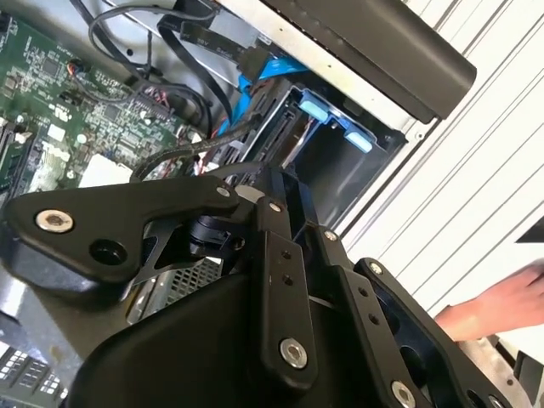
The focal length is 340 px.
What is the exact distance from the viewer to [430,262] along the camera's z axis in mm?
410

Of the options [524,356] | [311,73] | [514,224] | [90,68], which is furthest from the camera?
[524,356]

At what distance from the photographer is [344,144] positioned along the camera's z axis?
258mm

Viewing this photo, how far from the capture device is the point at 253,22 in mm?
151

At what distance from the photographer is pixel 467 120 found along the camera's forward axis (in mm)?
334

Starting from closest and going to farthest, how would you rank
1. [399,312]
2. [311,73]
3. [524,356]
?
[399,312]
[311,73]
[524,356]

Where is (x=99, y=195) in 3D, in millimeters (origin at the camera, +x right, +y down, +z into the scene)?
(-42, -2, 82)

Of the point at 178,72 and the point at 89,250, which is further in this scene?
the point at 178,72

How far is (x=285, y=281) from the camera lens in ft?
0.279

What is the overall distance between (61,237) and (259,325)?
0.043m

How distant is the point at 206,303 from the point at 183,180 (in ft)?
0.142

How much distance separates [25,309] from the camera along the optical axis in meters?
0.066

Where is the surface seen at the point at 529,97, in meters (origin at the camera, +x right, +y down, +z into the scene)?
(0.253, -0.103, 0.325)

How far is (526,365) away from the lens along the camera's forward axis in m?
0.757

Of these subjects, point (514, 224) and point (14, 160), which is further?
point (514, 224)

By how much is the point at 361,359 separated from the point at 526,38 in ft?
1.193

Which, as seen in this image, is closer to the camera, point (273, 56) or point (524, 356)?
point (273, 56)

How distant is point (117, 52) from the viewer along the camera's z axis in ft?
0.958

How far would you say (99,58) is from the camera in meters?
0.297

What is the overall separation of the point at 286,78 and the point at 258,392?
0.509 ft

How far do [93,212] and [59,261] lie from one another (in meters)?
0.016

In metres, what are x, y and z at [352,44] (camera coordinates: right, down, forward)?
(0.038, -0.073, 0.155)

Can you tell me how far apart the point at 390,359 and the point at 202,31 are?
5.28 inches
